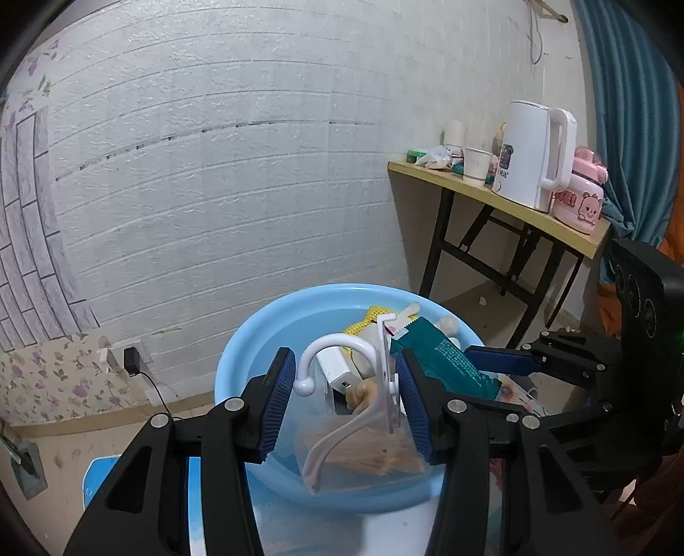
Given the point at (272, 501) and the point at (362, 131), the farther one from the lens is the point at (362, 131).
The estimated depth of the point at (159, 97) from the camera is 32.2cm.
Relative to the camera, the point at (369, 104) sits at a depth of 56.3cm.
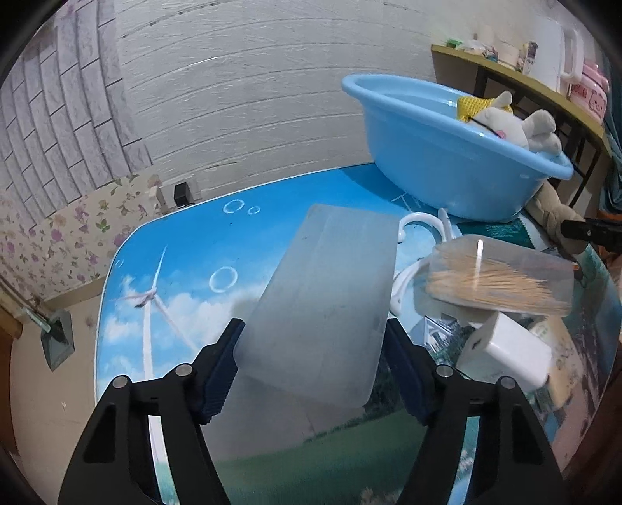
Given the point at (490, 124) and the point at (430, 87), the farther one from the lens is the point at (430, 87).
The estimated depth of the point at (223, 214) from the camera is 20.0cm.
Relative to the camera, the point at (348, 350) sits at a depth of 8.8cm.
